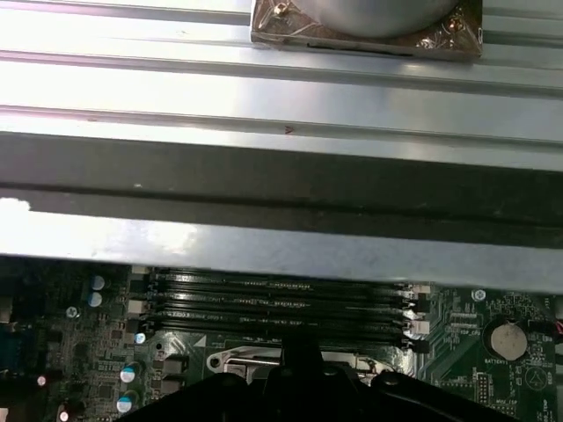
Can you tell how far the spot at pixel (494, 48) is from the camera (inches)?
Approximately 9.6 inches.
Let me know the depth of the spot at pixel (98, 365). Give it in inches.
Maybe 7.5 inches.
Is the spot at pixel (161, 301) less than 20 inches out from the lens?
Yes.
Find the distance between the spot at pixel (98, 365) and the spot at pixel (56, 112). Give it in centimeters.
I'd say 16.6 centimeters.
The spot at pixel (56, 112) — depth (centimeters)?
23.3 centimeters from the camera.
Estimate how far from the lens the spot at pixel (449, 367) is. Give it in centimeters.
The depth is 19.2 centimeters.
